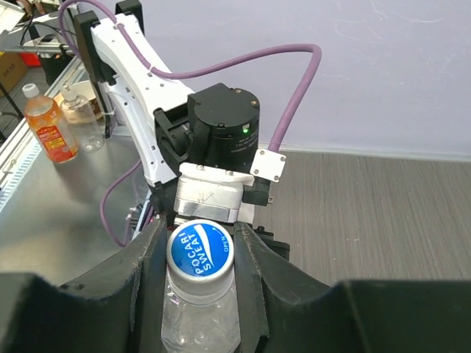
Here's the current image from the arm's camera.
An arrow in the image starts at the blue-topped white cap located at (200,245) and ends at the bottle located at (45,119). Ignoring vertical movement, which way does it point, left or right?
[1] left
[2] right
[1]
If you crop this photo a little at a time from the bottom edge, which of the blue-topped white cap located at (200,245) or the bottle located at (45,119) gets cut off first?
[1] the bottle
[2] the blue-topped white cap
[2]
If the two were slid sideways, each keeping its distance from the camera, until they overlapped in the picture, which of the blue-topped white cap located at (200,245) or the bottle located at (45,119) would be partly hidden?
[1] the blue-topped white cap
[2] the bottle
[2]
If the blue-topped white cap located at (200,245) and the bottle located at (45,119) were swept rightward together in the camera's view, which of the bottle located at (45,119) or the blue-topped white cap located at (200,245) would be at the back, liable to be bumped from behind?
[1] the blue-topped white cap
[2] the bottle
[2]
